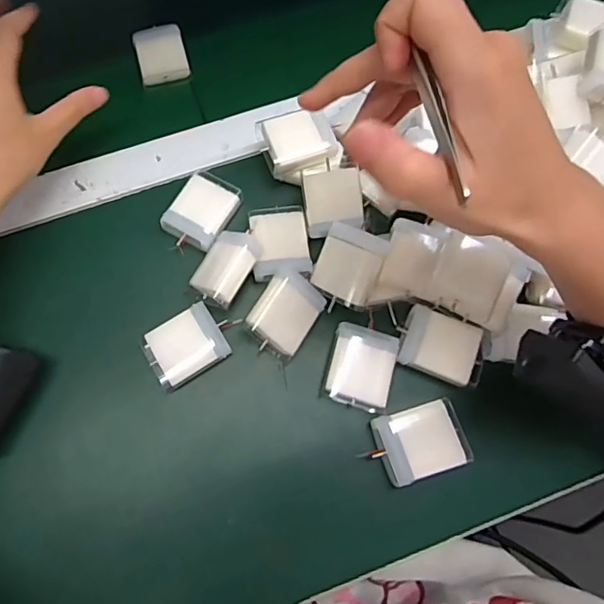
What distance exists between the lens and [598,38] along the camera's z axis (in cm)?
36.6

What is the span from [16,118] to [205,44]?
119.9 centimetres

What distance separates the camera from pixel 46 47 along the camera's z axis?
119.8cm

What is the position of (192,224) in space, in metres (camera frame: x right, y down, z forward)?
(-0.080, -0.058, 0.363)

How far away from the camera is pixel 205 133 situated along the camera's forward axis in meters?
0.403

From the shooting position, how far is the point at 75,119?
0.336 m

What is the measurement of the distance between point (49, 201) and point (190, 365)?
17.2 centimetres

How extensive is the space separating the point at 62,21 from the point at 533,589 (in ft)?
4.619

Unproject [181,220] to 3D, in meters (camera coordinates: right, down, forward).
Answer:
(-0.089, -0.060, 0.365)

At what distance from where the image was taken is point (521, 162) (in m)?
0.223

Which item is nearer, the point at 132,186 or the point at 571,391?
the point at 571,391

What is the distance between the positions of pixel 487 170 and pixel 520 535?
56.9cm

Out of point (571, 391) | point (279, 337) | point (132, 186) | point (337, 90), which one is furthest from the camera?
point (132, 186)

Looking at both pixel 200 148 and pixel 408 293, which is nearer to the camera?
pixel 408 293

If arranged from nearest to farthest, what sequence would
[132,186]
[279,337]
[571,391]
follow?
[571,391] < [279,337] < [132,186]

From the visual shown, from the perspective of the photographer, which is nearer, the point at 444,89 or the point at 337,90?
the point at 444,89

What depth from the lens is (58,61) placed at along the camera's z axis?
123.6 centimetres

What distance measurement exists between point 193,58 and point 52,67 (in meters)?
0.387

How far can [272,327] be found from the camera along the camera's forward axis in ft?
1.123

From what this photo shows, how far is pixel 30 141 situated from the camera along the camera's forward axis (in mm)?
311

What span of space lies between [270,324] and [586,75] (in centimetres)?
27.9

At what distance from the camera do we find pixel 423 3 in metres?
0.194

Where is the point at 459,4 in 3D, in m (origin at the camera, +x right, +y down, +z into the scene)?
(0.060, -0.116, 0.196)
